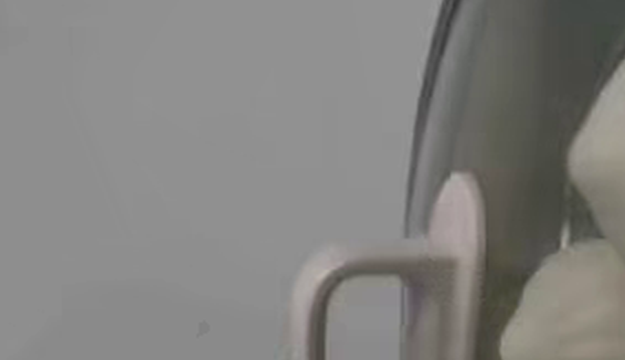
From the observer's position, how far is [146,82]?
0.482 m

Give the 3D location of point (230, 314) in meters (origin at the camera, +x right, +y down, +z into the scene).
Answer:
(-0.057, 0.093, 0.495)

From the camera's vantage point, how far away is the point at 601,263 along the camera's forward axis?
0.832 feet

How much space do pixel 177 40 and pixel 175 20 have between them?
13 millimetres

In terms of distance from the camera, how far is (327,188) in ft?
1.635

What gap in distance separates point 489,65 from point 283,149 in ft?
0.764

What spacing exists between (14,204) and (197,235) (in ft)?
0.407

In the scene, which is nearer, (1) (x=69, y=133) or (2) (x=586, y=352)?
(2) (x=586, y=352)

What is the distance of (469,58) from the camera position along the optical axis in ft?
0.916

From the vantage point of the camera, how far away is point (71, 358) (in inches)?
19.13

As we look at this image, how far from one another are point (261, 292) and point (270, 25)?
18.0 centimetres

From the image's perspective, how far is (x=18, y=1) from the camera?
47.1cm

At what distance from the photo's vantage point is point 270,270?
0.497 m

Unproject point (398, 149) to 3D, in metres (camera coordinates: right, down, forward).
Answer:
(0.058, -0.020, 0.503)

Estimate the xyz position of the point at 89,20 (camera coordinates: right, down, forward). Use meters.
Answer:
(-0.147, -0.104, 0.477)

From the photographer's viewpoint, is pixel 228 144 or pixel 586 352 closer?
pixel 586 352

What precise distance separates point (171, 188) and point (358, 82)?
0.477 feet

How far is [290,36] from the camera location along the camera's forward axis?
49.1 cm

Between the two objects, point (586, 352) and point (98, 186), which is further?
point (98, 186)

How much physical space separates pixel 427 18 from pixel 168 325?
0.273 metres

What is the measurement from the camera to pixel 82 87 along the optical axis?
478 mm
